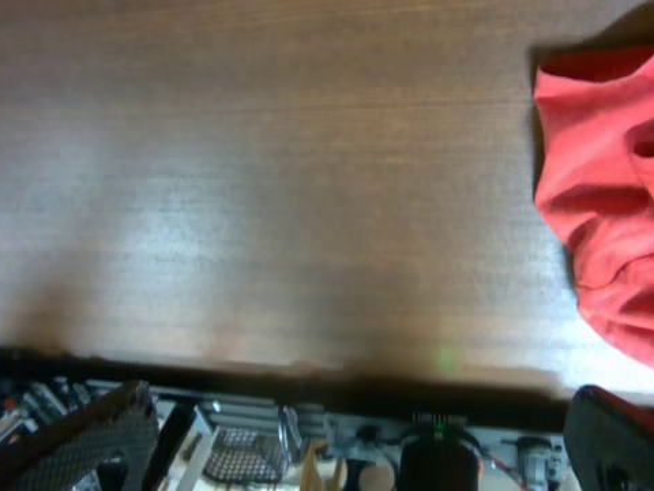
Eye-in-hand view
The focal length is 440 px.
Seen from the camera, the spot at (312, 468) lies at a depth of 41.1 centimeters.
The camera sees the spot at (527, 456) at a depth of 32.9 centimeters.
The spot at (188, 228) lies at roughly 32.6 centimeters from the camera.
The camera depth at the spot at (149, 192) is 31.5 centimeters.
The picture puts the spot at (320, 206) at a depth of 28.4 centimeters.
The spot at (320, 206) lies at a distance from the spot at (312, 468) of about 26.4 centimeters.
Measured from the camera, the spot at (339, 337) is 35.6 centimeters away.
